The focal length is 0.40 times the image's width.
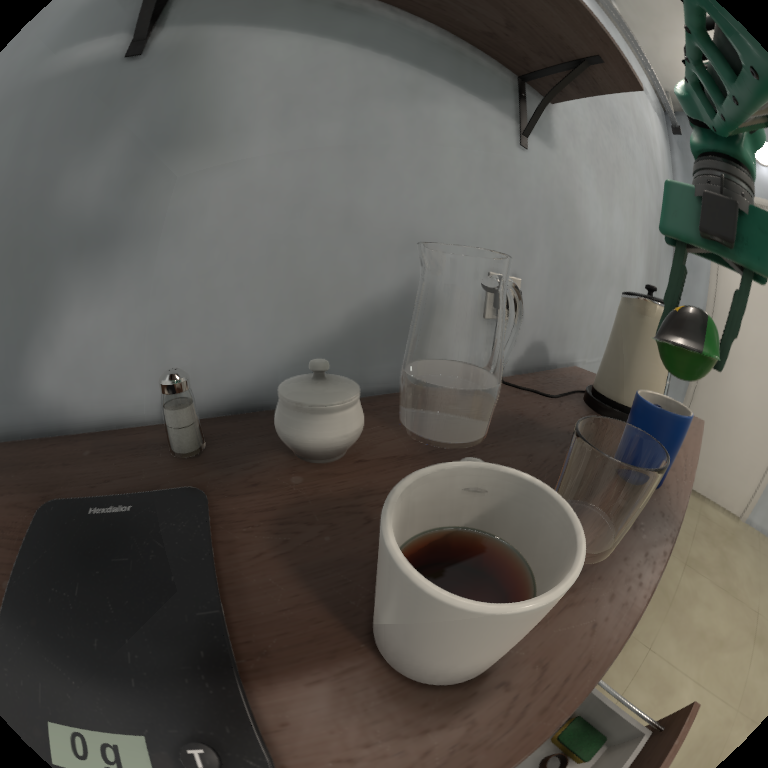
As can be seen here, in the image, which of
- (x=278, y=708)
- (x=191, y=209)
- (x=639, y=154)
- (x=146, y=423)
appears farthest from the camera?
(x=639, y=154)

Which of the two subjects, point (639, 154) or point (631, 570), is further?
point (639, 154)

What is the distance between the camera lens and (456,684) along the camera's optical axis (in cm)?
9.8

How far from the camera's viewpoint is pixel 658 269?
43.26 inches

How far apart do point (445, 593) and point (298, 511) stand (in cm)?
17.5

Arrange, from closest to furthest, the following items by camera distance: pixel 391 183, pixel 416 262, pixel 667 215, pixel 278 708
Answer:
pixel 278 708, pixel 667 215, pixel 391 183, pixel 416 262

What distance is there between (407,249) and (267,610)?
1.406 ft

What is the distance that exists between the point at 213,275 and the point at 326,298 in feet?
0.471

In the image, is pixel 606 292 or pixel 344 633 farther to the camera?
pixel 606 292

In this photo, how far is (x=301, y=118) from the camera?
264 millimetres

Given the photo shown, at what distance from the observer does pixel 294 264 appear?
0.336m

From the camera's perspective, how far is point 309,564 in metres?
0.172

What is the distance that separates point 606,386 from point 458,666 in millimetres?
512

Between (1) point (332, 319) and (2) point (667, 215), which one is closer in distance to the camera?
(2) point (667, 215)

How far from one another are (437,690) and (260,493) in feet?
0.648

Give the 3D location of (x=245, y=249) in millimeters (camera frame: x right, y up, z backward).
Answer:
(-158, 153, -301)

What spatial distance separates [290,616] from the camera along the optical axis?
0.133 m

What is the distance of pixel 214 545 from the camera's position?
0.559ft

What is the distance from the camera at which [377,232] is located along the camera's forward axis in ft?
1.217

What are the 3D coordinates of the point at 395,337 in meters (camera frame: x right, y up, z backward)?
(0.017, 0.068, -0.442)

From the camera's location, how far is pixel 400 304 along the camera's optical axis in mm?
427

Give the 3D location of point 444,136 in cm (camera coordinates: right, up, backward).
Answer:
(9.3, 38.2, -35.7)

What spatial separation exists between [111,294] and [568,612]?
499mm
